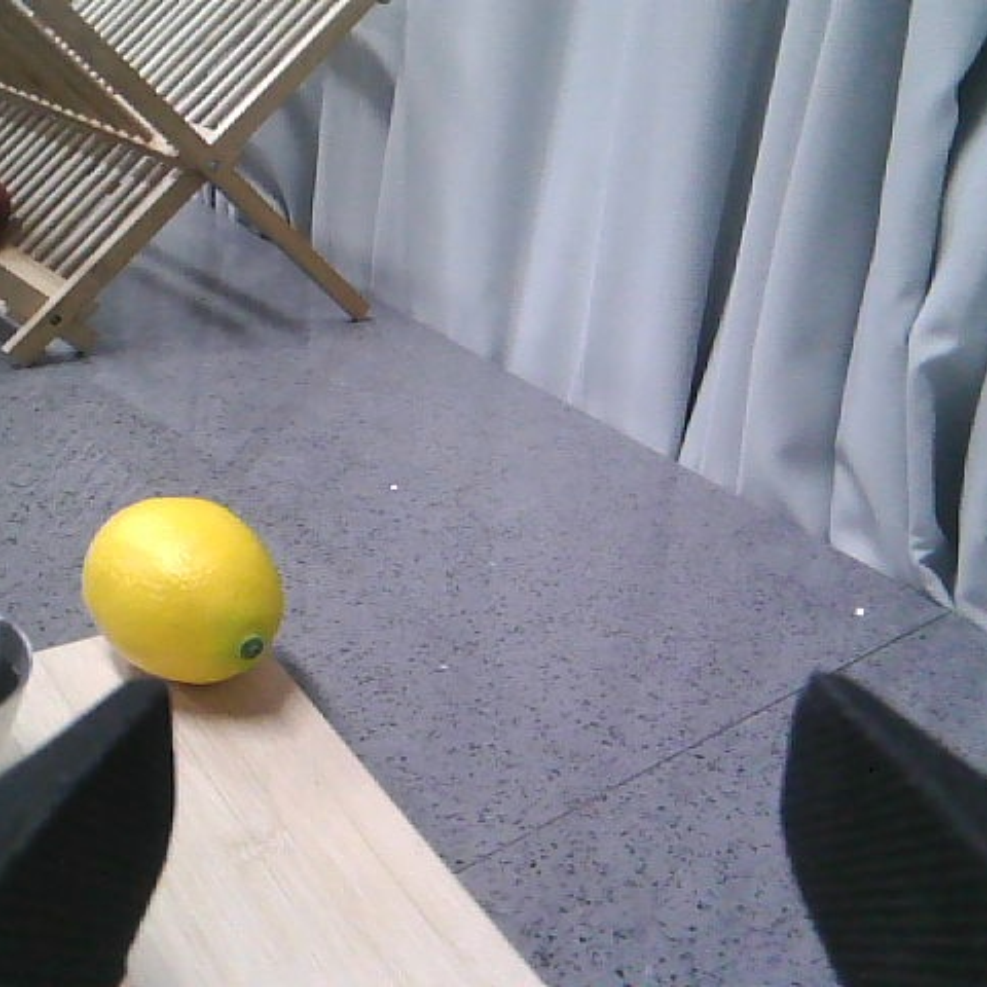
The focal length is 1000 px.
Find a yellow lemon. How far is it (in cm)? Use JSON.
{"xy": [184, 580], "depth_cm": 35.6}
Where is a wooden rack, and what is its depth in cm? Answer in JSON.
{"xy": [124, 103], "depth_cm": 68.6}
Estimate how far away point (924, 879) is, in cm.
8.5
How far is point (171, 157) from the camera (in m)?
0.695
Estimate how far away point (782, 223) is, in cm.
56.2
